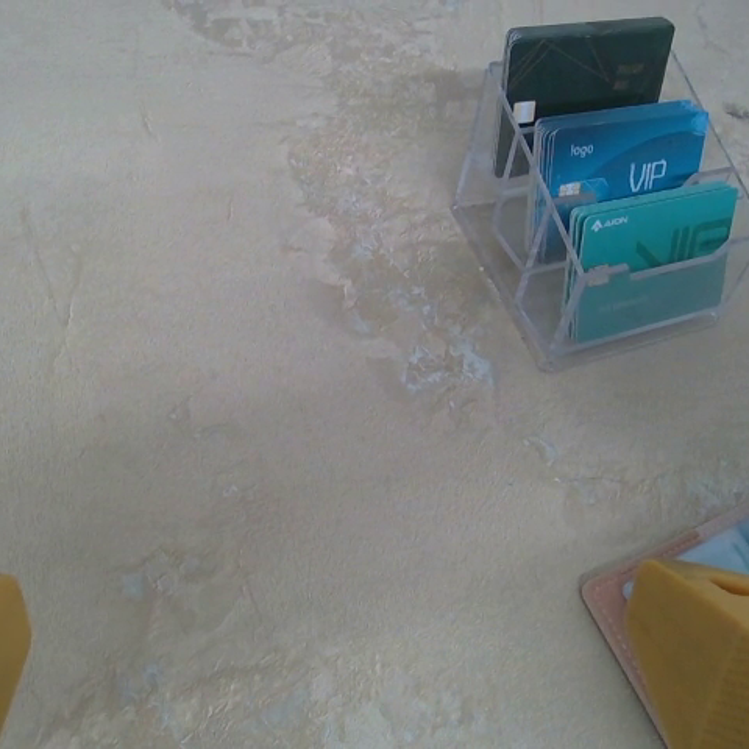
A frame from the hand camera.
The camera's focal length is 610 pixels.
[request] From the camera's view, does the blue VIP card near column 626, row 149 add to the count of things on the gripper's right side?
[reply] yes
[request] If the photo is trimmed a little at a time from the top, which of the black card near column 587, row 70 or the teal-green card near column 649, row 234 gets cut off first?
[reply] the black card
[request] Sweeping upward from the bottom border of the picture, would the black card near column 587, row 70 be reached after the teal-green card near column 649, row 234?
[reply] yes
